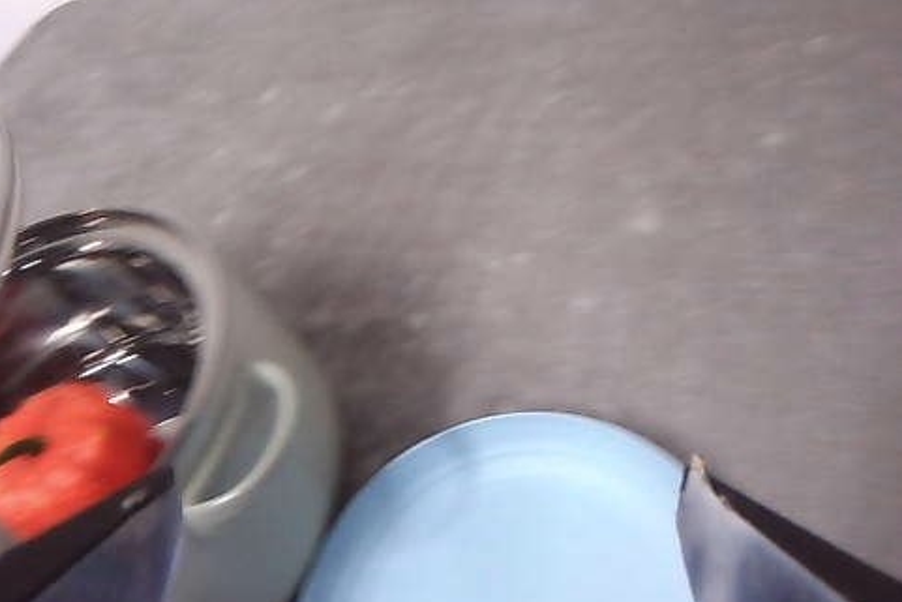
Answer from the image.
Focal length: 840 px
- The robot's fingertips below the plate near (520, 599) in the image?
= no
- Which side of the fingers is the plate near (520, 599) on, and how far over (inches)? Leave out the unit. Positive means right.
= 1.6
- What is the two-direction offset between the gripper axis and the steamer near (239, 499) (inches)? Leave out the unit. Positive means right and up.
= [-2.8, -4.1]
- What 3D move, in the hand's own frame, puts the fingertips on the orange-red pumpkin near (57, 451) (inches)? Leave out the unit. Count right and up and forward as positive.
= [-6.7, -4.8, 8.9]
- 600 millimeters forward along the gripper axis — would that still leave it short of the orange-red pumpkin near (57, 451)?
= no
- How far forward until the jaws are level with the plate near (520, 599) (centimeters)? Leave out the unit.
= 19.2
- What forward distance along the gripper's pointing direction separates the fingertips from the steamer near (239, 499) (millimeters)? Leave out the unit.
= 159
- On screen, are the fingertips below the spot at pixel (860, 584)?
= no
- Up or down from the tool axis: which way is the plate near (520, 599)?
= down
